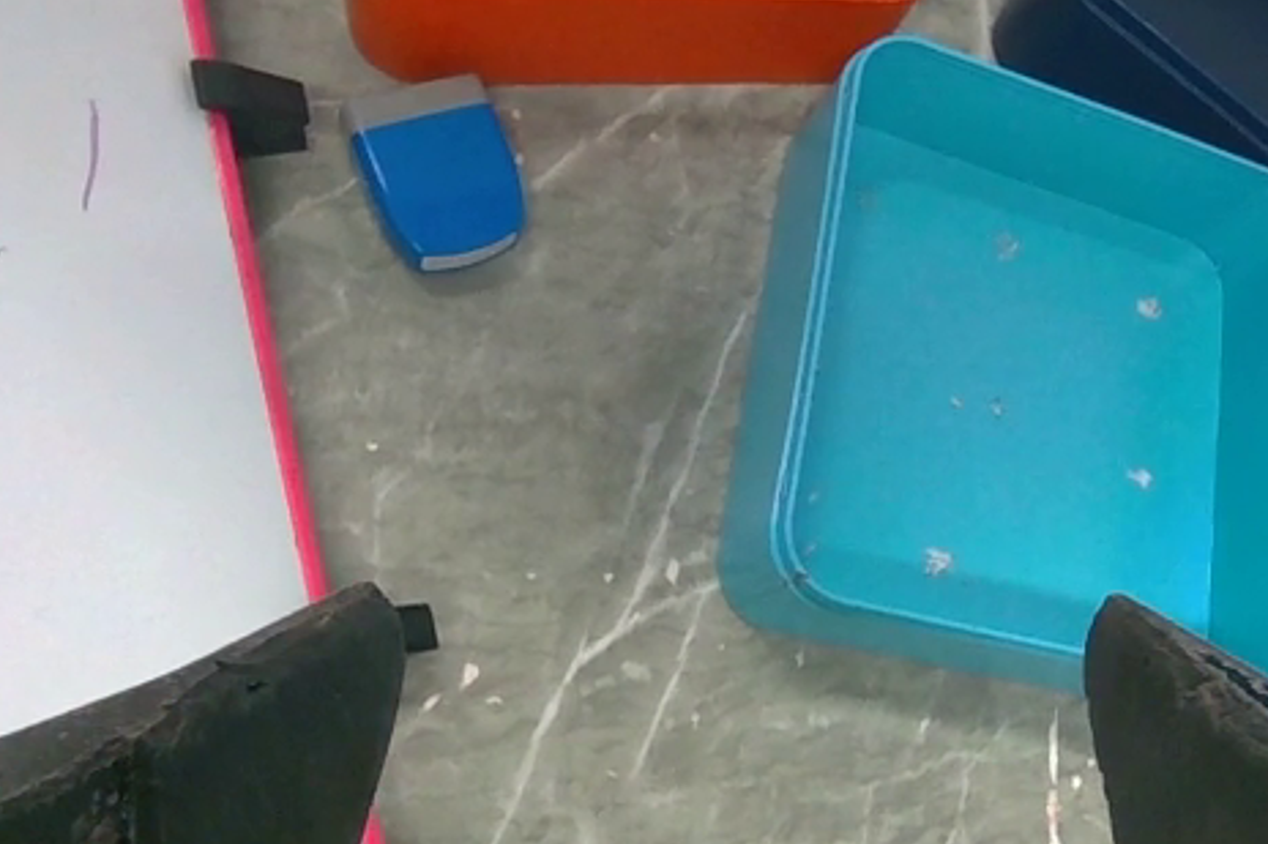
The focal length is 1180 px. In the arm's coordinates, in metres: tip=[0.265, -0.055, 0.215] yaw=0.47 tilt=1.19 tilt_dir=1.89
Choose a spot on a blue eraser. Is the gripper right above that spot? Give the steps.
Blue eraser: at (424, 129)
Where the gripper would land: (512, 709)
Offset right in the picture ≈ -0.040 m
Offset up in the picture ≈ 0.164 m
Picture right, in the arm's axes = (cos(yaw), sin(yaw)) = (cos(0.47), sin(0.47)) = (0.892, 0.453)
Picture up, in the arm's axes = (-sin(yaw), cos(yaw)) = (-0.453, 0.892)
Move = offset right × picture right + offset up × picture up = -0.040 × (0.892, 0.453) + 0.164 × (-0.453, 0.892) = (-0.110, 0.128) m
Goal = tip + move = (0.265, -0.055) + (-0.110, 0.128) = (0.155, 0.073) m
Length of the move = √((-0.110)² + 0.128²) = 0.169 m
Lined up (within 0.02 m)? 0.169 ≥ 0.02, so no
